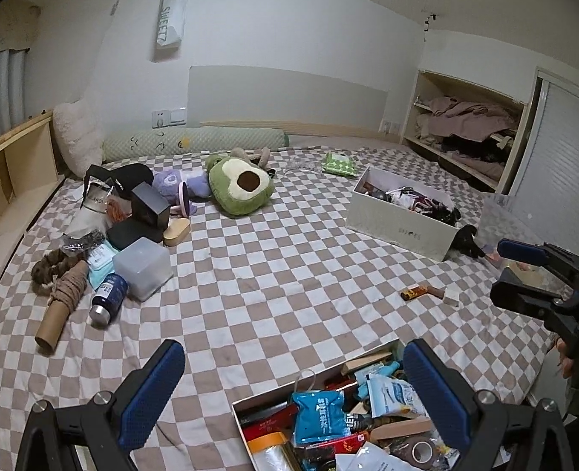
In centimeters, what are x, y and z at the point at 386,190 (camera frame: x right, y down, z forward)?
(34.0, -16.4, 87.6)

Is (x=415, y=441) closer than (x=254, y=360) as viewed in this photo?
Yes

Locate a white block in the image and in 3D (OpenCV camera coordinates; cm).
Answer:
[450, 299], at (37.3, 13.7, 50.7)

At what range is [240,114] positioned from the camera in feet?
4.04

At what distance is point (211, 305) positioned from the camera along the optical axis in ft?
1.47

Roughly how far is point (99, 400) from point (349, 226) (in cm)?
72.3

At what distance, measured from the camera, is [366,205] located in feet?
2.22

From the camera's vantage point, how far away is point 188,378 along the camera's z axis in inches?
12.55

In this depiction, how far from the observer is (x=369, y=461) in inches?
7.48

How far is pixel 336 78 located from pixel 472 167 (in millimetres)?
957

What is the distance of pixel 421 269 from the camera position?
2.010ft

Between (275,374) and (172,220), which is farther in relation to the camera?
(172,220)

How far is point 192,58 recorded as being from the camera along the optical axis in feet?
3.17

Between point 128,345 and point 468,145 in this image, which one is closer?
point 128,345

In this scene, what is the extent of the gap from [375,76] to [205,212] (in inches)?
53.49

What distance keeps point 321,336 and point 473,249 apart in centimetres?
59.2

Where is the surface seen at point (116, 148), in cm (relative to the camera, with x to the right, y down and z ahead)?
(-76.2, -41.3, 93.6)

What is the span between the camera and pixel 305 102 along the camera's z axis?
1320 mm
